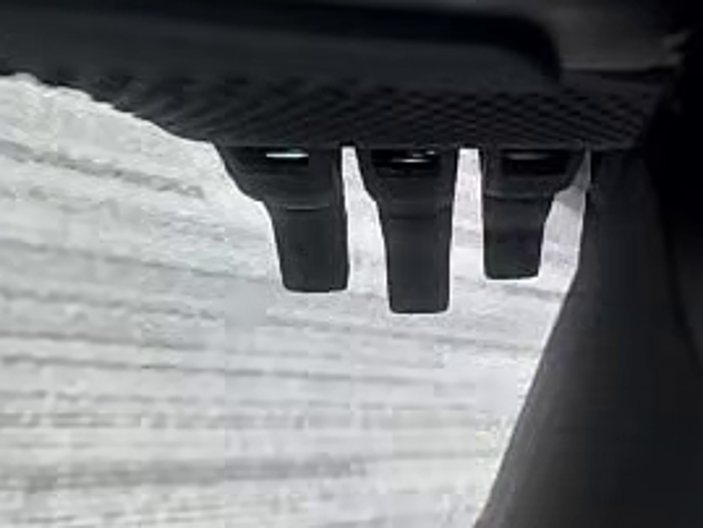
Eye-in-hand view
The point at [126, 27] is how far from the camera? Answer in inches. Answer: Roughly 3 inches
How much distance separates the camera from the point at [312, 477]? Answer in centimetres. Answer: Roughly 28 centimetres
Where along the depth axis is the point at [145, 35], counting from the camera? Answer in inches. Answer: Roughly 3 inches
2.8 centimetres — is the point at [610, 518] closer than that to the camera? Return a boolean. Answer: False
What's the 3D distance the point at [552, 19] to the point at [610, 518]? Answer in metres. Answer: Roughly 0.04 metres
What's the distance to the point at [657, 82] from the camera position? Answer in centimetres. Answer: Roughly 7 centimetres
